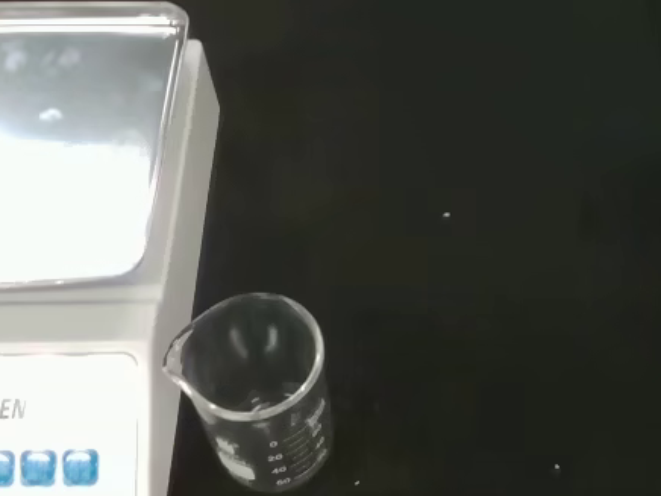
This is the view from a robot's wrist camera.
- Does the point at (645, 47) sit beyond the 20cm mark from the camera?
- Yes
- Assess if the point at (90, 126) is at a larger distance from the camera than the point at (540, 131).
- No
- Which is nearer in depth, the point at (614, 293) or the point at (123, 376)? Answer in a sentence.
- Between the point at (614, 293) and the point at (123, 376), the one closer to the camera is the point at (123, 376).
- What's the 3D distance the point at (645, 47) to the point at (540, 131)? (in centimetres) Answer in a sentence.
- The point at (540, 131) lies at a distance from the point at (645, 47) of about 8.9cm.
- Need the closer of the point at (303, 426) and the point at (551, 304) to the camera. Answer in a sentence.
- Of the point at (303, 426) and the point at (551, 304), the lower depth value goes to the point at (303, 426).
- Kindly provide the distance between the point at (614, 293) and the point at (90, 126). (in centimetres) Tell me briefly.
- The point at (614, 293) and the point at (90, 126) are 24.9cm apart.
